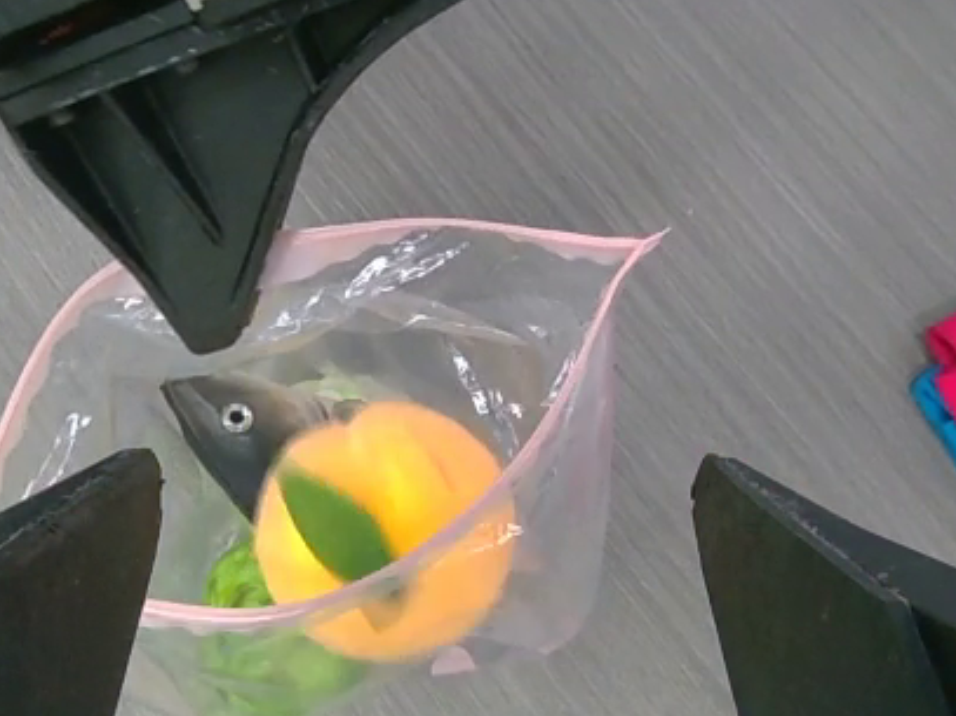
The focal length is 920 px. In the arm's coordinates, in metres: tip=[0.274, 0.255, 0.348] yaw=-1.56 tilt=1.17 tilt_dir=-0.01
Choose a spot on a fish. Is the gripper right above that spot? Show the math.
Fish: pixel (236, 416)
Where the gripper would land: (397, 585)
Error right in the picture ≈ -0.056 m
Error up in the picture ≈ 0.044 m
Picture right, in the arm's axes = (cos(yaw), sin(yaw)) = (cos(-1.56), sin(-1.56)) = (0.011, -1.000)
Picture up, in the arm's axes = (-sin(yaw), cos(yaw)) = (1.000, 0.011)
Move = error right * picture right + error up * picture up = -0.056 * (0.011, -1.000) + 0.044 * (1.000, 0.011) = (0.043, 0.056) m
Target = tip + move = (0.274, 0.255) + (0.043, 0.056) = (0.317, 0.311) m
Length of the move = sqrt(0.043^2 + 0.056^2) = 0.071 m
Lined up (within 0.02 m)? 0.071 >= 0.02, so no
